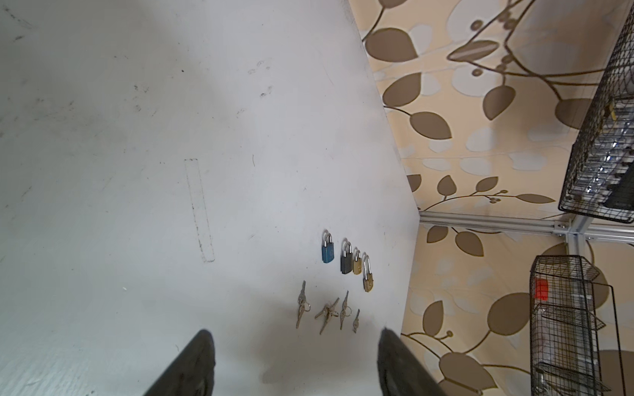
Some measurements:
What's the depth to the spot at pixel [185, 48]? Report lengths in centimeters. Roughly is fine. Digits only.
20
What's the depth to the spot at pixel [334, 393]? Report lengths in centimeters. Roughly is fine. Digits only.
45
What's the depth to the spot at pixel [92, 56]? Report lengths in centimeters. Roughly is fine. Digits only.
15
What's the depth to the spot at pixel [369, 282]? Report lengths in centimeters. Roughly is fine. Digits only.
54
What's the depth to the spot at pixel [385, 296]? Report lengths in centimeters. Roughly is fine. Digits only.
67
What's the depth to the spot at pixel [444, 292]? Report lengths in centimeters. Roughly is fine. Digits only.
87
